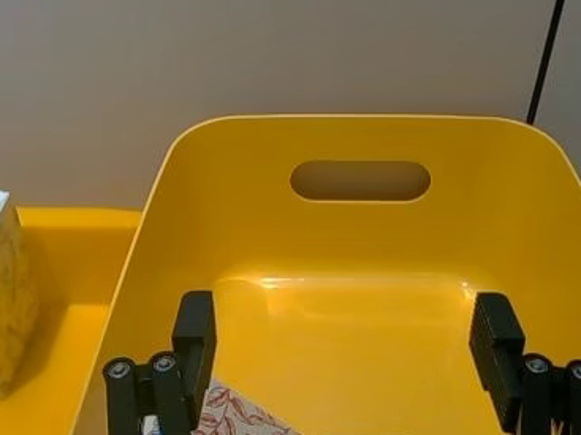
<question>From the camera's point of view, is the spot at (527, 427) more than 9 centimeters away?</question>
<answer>Yes</answer>
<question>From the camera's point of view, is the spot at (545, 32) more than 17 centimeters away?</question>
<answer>Yes</answer>
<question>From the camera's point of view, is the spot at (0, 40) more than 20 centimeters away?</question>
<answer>Yes</answer>
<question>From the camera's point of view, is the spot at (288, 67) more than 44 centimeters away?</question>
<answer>No</answer>
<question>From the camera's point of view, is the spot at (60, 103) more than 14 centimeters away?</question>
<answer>Yes</answer>
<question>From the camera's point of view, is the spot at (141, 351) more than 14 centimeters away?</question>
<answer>Yes</answer>
